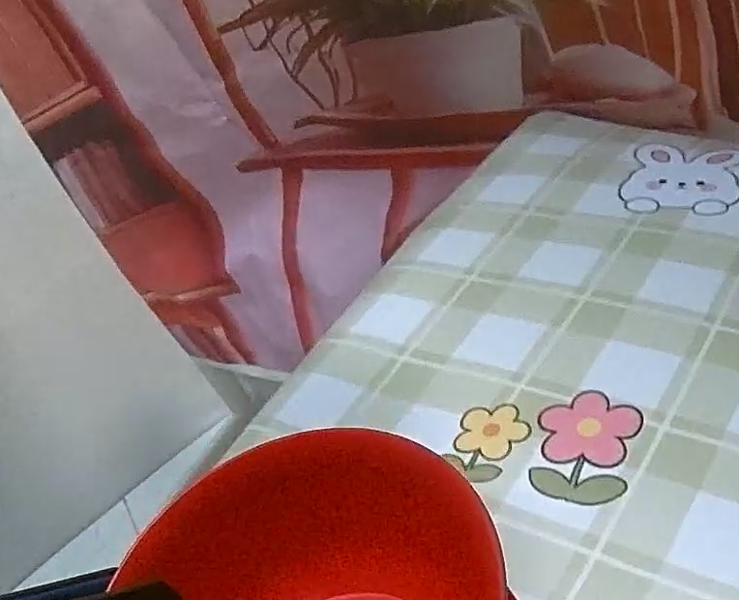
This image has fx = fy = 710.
Answer this for the image: pixel (653, 465) closer to the camera than pixel (607, 382)?
=> Yes
In this picture, how far from the camera is pixel (706, 68)?
=> Along the camera's viewing axis, pixel (706, 68) is 44.0 cm out.
From where the camera is, is pixel (81, 385) the more distant one compared to pixel (273, 248)?
=> Yes
Say the depth of pixel (675, 113).
=> The camera is separated from pixel (675, 113) by 48.2 cm.
How far is pixel (713, 365) from me, looking through this camera?
=> The range from the camera to pixel (713, 365) is 28.4 cm.
What's the as-the-crow-flies distance from pixel (273, 248) to pixel (607, 382)?
=> From pixel (273, 248) to pixel (607, 382) it is 52.0 cm.
